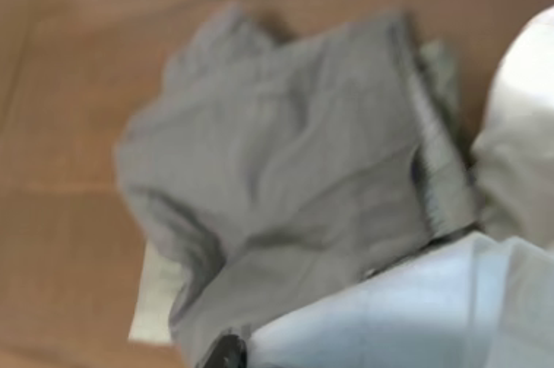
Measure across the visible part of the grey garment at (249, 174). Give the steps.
Physical size ~ 24.7 cm
Edge pixels: (135, 215), (415, 117)
Size in the image = sqrt((415 - 135)**2 + (215 - 117)**2) = 297 px
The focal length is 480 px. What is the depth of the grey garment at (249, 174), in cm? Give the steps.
Distance from the camera = focal length * physical size / size in the image = 480 * 24.7 / 297 = 39.9 cm
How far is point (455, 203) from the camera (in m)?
0.295
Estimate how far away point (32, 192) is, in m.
0.600
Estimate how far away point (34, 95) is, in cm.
65.8
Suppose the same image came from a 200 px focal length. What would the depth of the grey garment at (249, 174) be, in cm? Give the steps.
Distance from the camera = focal length * physical size / size in the image = 200 * 24.7 / 297 = 16.6 cm
